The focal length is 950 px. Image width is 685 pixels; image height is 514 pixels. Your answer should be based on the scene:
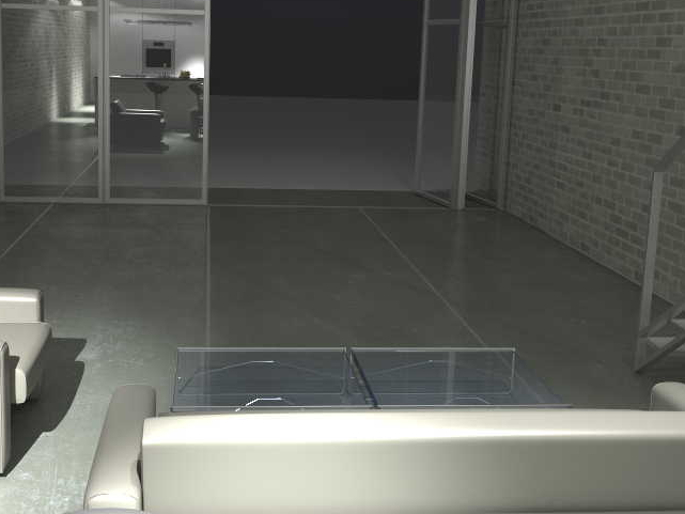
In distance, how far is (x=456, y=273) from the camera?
744cm

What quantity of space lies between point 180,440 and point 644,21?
19.2 feet

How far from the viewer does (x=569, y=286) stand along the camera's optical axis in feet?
23.5

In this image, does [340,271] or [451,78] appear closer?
[340,271]

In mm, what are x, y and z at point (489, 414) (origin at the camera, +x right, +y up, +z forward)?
(407, -433, 2675)

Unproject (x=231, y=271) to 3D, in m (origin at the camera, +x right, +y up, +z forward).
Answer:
(-0.84, -0.11, 7.16)

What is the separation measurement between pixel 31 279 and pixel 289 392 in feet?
11.0

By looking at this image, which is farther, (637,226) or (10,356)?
(637,226)

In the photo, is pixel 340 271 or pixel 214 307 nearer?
pixel 214 307

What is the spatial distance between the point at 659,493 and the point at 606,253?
529 cm

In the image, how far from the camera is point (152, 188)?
32.5ft

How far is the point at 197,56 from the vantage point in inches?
380

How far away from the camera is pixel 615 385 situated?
509 cm

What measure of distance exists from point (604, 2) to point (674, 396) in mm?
5256

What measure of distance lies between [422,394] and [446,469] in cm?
144

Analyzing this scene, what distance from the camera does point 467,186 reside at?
11179 millimetres

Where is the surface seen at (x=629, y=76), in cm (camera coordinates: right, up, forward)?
(223, 141, 742)

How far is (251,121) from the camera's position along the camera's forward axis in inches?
830

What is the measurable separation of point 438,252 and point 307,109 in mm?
17973

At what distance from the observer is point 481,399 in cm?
407

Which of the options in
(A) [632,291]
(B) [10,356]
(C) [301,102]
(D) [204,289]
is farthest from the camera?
(C) [301,102]

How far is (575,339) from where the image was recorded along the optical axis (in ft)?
19.2

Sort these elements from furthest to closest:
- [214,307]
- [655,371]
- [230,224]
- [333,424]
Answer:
[230,224], [214,307], [655,371], [333,424]
